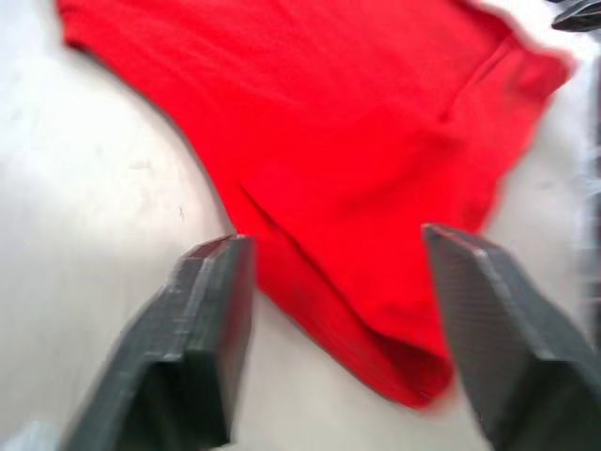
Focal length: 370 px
Is pixel column 383, row 404 nearer the camera than pixel column 134, row 14, or is it the reverse?

It's pixel column 383, row 404.

What is the distance between the camera and pixel column 374, row 204 (mm)?

151 millimeters or so.

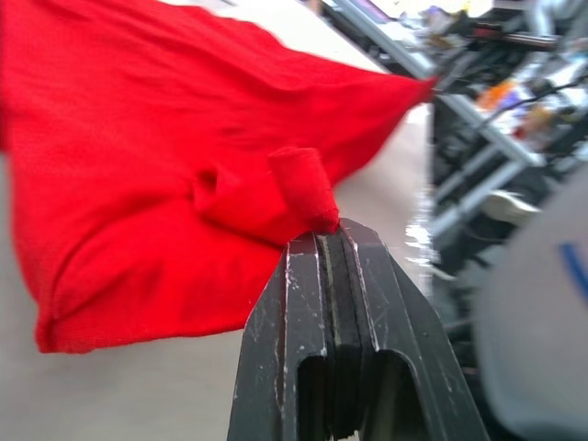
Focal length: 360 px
Is pixel column 113, row 341 nearer the camera than pixel column 277, row 108, or is it the reverse?

It's pixel column 113, row 341.

What is the distance between the camera and pixel column 262, row 77 (mm)?

335 millimeters or so.

